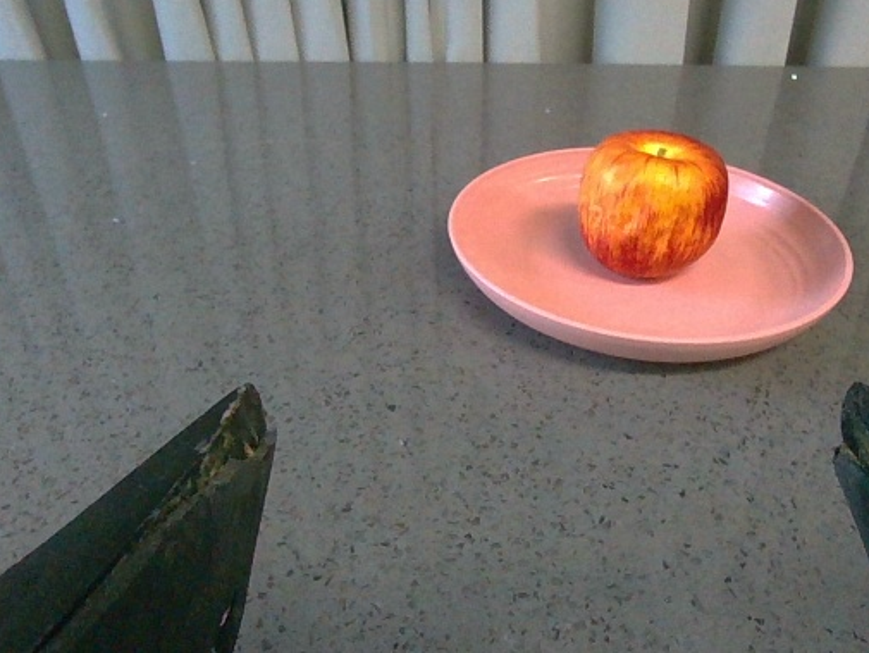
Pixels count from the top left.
(1) Suppose a grasp at the current spot misses the apple. Seen from the camera, which side of the empty grasp is the apple on, right or left?
Solution: right
(2) Would nudging the camera leftward bring the apple closer to the middle of the view?
Solution: no
